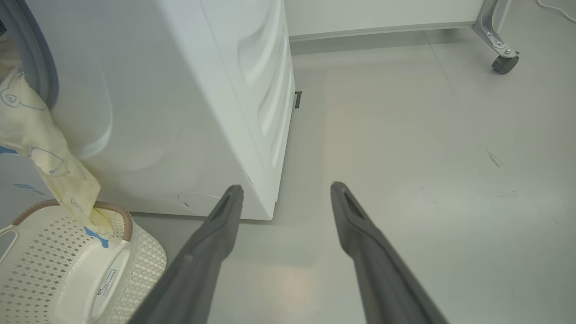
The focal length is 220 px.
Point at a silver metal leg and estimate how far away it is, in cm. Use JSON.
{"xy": [488, 23], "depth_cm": 62.8}
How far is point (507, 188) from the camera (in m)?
0.43
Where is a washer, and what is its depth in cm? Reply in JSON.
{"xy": [180, 90], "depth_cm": 19.5}
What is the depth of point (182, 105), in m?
0.21
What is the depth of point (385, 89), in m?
0.64
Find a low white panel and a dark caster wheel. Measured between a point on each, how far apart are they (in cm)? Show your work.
Low white panel: at (383, 14), depth: about 63.6 cm
Dark caster wheel: at (503, 64), depth: about 59.0 cm
Offset across the image: about 36.6 cm
Depth offset = 63.6 - 59.0 = 4.6 cm
Straight-line distance = sqrt(offset across the image^2 + depth offset^2) = sqrt(36.6^2 + 4.6^2) = 36.9 cm
